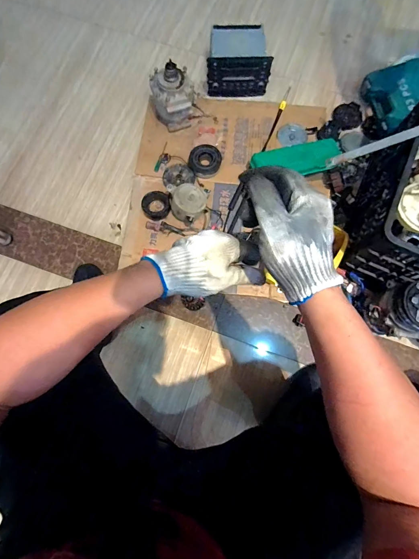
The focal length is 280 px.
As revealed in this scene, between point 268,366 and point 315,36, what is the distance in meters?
1.273

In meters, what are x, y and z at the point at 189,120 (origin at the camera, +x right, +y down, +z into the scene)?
(-0.070, -0.564, 1.003)

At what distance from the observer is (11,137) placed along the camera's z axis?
0.997m

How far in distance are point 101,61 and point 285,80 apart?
72.3 cm

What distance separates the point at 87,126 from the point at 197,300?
75.8cm

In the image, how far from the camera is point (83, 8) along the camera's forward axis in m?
1.185

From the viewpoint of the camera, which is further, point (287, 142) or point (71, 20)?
point (71, 20)

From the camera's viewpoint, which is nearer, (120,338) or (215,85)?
(120,338)

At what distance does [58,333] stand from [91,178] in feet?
2.666

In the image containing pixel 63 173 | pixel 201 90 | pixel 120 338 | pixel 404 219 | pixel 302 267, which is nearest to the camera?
pixel 302 267

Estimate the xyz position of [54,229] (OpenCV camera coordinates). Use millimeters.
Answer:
(-501, -161, 906)

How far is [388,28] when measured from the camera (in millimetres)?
1141

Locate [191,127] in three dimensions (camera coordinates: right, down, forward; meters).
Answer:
(-0.064, -0.535, 0.998)

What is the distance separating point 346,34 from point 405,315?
114.7cm

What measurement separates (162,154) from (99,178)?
0.746ft

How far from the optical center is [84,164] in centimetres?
96.0

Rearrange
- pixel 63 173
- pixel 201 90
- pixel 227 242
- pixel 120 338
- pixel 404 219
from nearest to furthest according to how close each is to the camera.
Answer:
pixel 227 242
pixel 404 219
pixel 120 338
pixel 63 173
pixel 201 90

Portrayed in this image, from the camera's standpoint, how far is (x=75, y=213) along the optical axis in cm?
92.4

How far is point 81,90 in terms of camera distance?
41.48 inches

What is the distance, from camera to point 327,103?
1.034 meters

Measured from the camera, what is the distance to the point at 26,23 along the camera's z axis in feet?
3.900

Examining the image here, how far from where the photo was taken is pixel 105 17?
1.176m

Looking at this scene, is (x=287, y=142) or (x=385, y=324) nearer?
(x=385, y=324)
